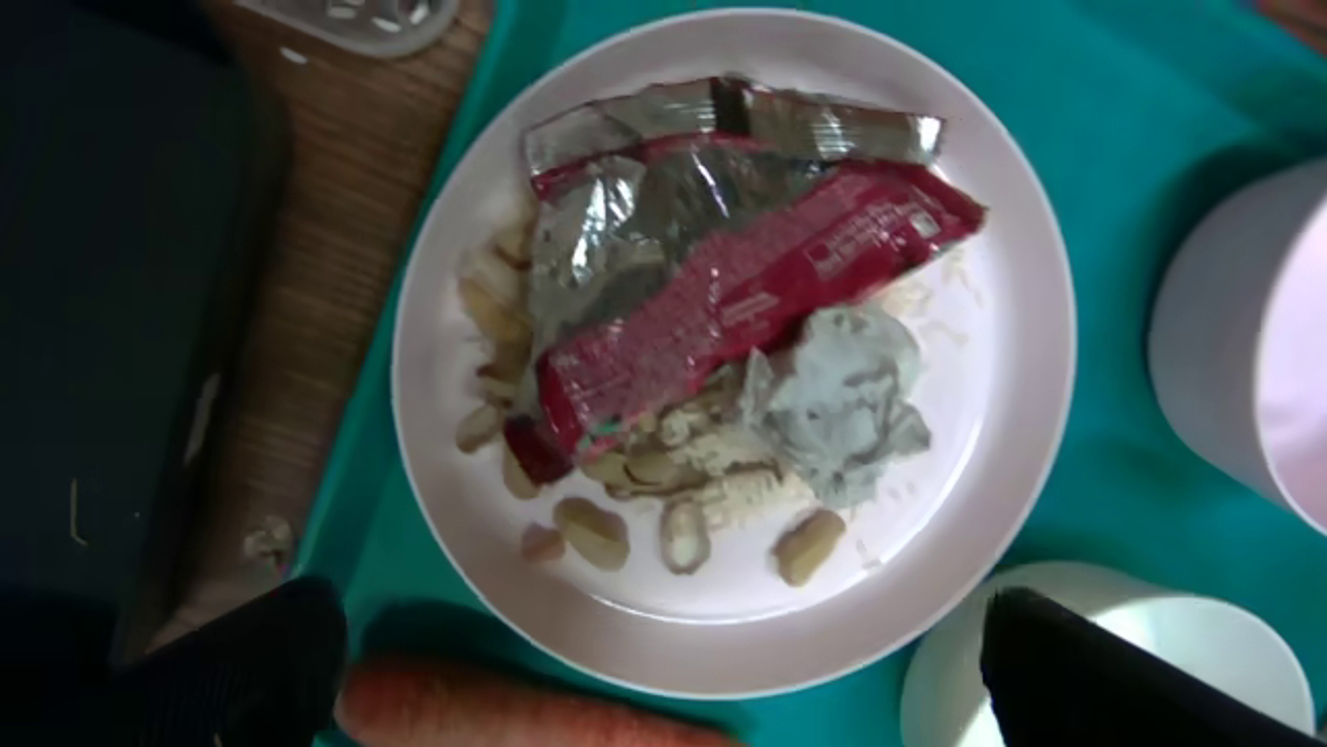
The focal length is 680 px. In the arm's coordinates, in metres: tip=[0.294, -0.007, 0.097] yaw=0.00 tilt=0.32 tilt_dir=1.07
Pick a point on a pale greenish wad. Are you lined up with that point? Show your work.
Pale greenish wad: pixel (838, 405)
Where the gripper would land: (610, 445)
Error right in the image ≈ 0.045 m
Error up in the image ≈ 0.019 m
Image right, in the arm's axes = (cos(yaw), sin(yaw)) = (cos(0.00), sin(0.00)) = (1.000, 0.000)
Image up, in the arm's axes = (-sin(yaw), cos(yaw)) = (0.000, 1.000)
Move = error right × image right + error up × image up = 0.045 × (1.000, 0.000) + 0.019 × (0.000, 1.000) = (0.045, 0.019) m
Target = tip + move = (0.294, -0.007) + (0.045, 0.019) = (0.339, 0.012) m
Length of the move = √(0.045² + 0.019²) = 0.049 m
Lined up (within 0.02 m)? 0.049 ≥ 0.02, so no
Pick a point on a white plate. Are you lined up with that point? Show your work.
White plate: pixel (996, 434)
Where the gripper would land: (610, 445)
Error right in the image ≈ 0.118 m
Error up in the image ≈ -0.003 m
Image right, in the arm's axes = (cos(yaw), sin(yaw)) = (cos(0.00), sin(0.00)) = (1.000, 0.000)
Image up, in the arm's axes = (-sin(yaw), cos(yaw)) = (0.000, 1.000)
Move = error right × image right + error up × image up = 0.118 × (1.000, 0.000) + (-0.003) × (0.000, 1.000) = (0.118, -0.003) m
Target = tip + move = (0.294, -0.007) + (0.118, -0.003) = (0.412, -0.010) m
Length of the move = √(0.118² + (-0.003)²) = 0.118 m
Lined up (within 0.02 m)? 0.118 ≥ 0.02, so no
